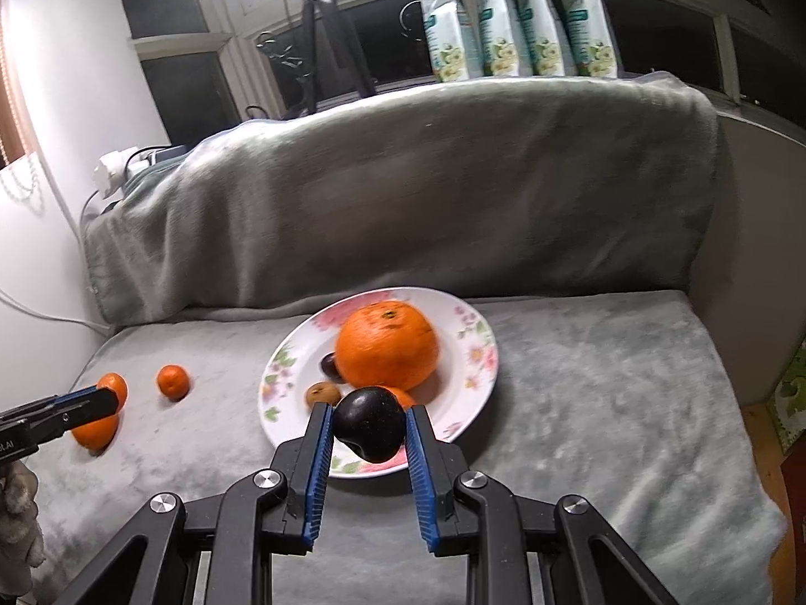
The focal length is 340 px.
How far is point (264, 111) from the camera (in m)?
0.909
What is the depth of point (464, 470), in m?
0.084
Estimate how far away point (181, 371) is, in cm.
32.4
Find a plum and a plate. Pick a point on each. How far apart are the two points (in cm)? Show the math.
Plum: pixel (370, 424), depth ≈ 11.1 cm
Plate: pixel (480, 359), depth ≈ 22.4 cm
Difference in the image plane ≈ 7.8 cm
Depth difference = 22.4 - 11.1 = 11.3 cm
Straight-line distance = √(difference in the image plane² + depth difference²) = √(7.8² + 11.3²) = 13.7 cm
